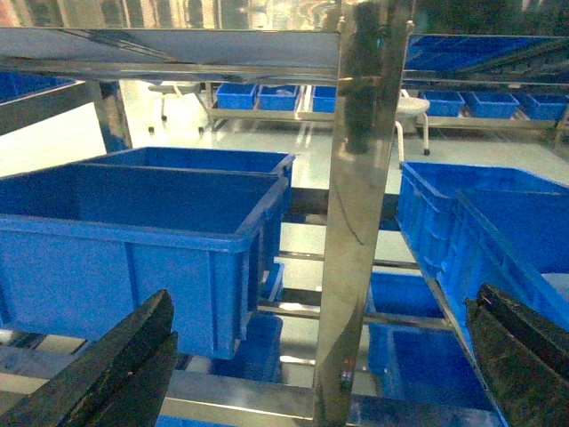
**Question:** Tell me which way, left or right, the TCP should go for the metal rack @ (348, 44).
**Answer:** right

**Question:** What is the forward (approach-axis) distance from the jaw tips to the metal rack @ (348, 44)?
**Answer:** 159 millimetres

